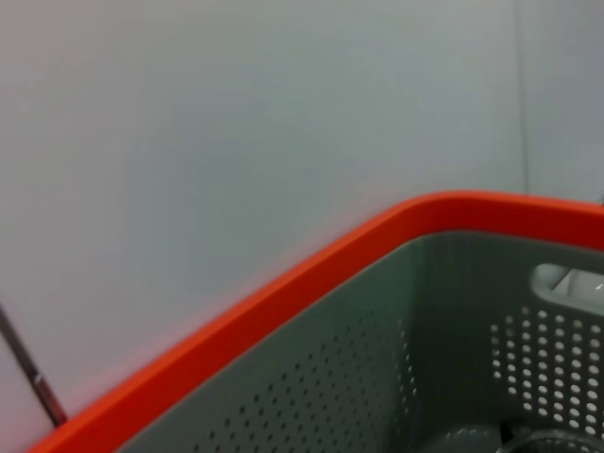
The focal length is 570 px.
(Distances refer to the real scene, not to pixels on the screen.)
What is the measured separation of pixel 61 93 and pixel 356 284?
0.619 feet

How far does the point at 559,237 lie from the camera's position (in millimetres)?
316

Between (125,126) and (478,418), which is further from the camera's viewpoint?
(478,418)

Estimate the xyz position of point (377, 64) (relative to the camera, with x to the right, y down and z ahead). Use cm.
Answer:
(4.6, -9.5, 33.2)

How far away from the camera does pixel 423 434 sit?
0.411 meters

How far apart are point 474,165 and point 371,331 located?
154mm

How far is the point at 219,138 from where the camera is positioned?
0.269 meters

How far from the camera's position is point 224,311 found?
291 mm

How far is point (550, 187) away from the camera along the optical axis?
513mm

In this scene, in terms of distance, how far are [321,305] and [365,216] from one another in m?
0.065

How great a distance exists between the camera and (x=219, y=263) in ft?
0.931

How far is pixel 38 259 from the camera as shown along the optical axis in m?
0.225

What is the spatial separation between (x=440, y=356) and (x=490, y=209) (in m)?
0.115

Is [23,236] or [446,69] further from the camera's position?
[446,69]

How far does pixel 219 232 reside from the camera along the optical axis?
28.0 centimetres

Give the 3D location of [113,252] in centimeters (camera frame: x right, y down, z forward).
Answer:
(-7.8, 0.9, 24.6)

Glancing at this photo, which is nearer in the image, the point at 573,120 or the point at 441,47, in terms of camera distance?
the point at 441,47

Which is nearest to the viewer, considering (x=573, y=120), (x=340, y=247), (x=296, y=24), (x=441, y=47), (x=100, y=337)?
(x=100, y=337)

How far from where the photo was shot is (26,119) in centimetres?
21.2

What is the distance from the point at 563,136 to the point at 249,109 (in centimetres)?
34.8

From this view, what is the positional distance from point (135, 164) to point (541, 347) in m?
0.265

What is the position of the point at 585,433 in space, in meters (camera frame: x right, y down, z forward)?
(0.180, 0.127, 0.361)

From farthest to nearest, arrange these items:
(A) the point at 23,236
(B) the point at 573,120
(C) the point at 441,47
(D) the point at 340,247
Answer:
(B) the point at 573,120
(C) the point at 441,47
(D) the point at 340,247
(A) the point at 23,236
